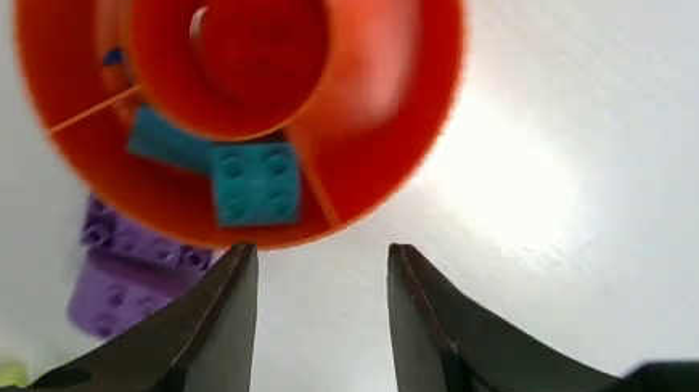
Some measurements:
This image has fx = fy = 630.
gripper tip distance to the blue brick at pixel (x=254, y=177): 8.7 centimeters
